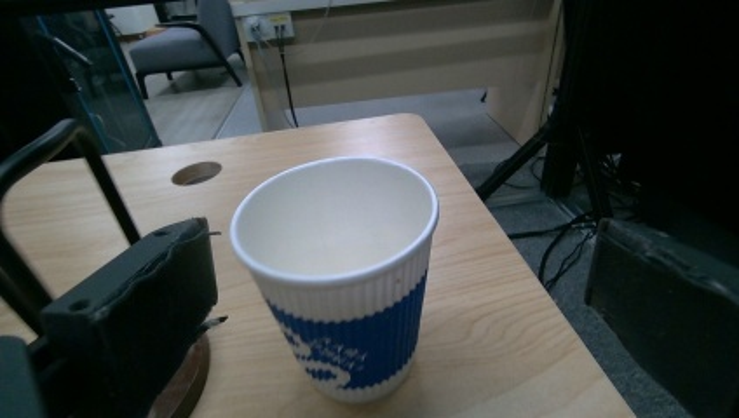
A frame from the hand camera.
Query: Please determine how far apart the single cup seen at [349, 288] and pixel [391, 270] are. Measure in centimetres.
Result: 1.4 centimetres
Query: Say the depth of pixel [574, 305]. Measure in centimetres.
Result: 101.2 centimetres
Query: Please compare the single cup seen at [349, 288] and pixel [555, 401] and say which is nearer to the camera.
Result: the single cup seen at [349, 288]
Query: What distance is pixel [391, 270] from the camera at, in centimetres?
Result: 12.2 centimetres
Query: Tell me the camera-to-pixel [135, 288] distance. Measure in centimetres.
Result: 6.1 centimetres
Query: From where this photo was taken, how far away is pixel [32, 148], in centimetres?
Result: 11.9 centimetres
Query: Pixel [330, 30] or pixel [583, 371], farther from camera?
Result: pixel [330, 30]
